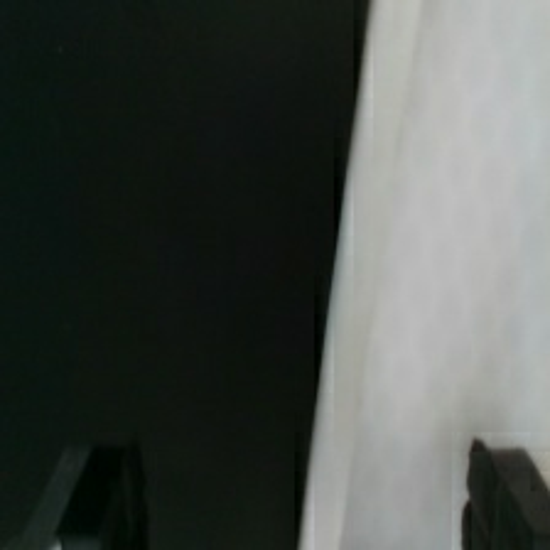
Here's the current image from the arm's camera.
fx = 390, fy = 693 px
<question>Is pixel column 462, row 138 set back farther from the camera than pixel column 6, row 308? (yes/no)</question>
<answer>No.</answer>
<question>Along the viewing direction, how far away is the panel at pixel column 455, row 246? Answer in millimetres. No need to be exact. Reply in plain English.</question>
<answer>The distance between the lens and the panel at pixel column 455, row 246 is 86 millimeters.</answer>
<question>For this image, determine the depth of pixel column 313, row 394. Answer in millimetres. No need to be exact. Reply in plain English.</question>
<answer>The distance between the lens and pixel column 313, row 394 is 99 millimeters.</answer>
<question>Camera distance of pixel column 531, row 342? Answer in millimetres. No need to be exact. Reply in plain English.</question>
<answer>From the look of it, pixel column 531, row 342 is 86 millimeters from the camera.</answer>
<question>Tell me the distance from the camera to pixel column 109, row 62. Answer in millimetres. No need to be exact. Reply in plain English.</question>
<answer>The distance from the camera to pixel column 109, row 62 is 96 millimeters.</answer>
<question>Estimate the distance between the camera and pixel column 426, row 524. Answer in millimetres. No need to be exact. Reply in plain English.</question>
<answer>Pixel column 426, row 524 lies at roughly 96 millimeters from the camera.</answer>
<question>Guess how far pixel column 421, row 480 is from the lens. Answer in millimetres. No need to be exact. Reply in plain English.</question>
<answer>In camera coordinates, pixel column 421, row 480 has a depth of 95 millimeters.</answer>
